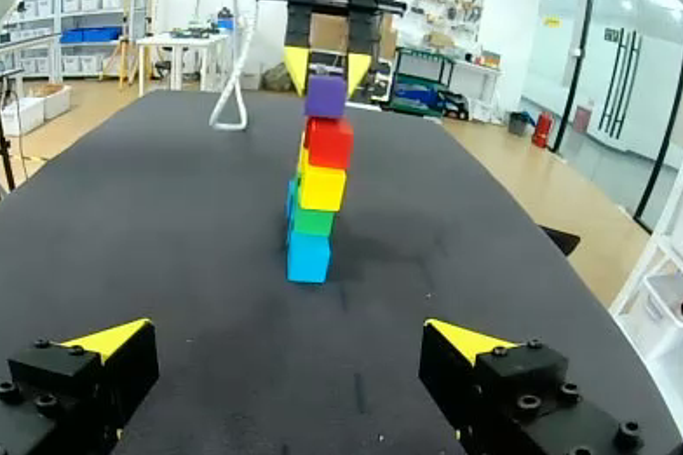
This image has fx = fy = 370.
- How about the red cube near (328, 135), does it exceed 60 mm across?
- Nope
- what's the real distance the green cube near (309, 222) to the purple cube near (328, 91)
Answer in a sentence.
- That's roughly 102 mm.
